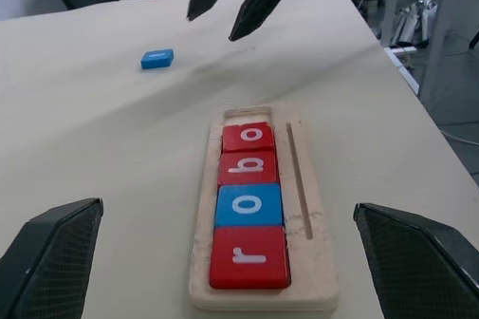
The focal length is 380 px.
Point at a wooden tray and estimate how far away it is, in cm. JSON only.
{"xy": [312, 291], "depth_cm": 16.0}
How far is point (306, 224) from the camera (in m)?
0.188
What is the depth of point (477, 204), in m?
0.198
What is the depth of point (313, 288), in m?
0.161
